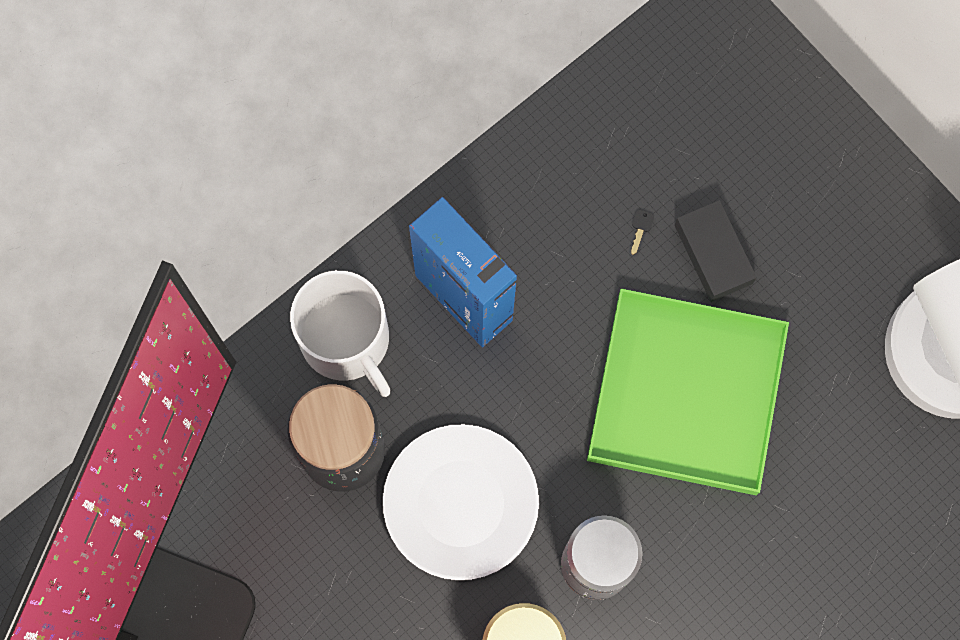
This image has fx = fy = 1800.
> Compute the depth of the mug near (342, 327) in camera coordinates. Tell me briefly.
Depth: 1.74 m.
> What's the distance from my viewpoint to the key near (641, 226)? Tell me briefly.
About 1.76 m.
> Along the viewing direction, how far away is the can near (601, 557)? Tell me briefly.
It's 1.57 m away.
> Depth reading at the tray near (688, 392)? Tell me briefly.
The tray near (688, 392) sits about 1.73 m away.
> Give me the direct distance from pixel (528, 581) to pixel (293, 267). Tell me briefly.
Approximately 1.10 m.
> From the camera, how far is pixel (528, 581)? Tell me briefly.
About 1.69 m.
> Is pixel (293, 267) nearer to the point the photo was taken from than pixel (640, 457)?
no
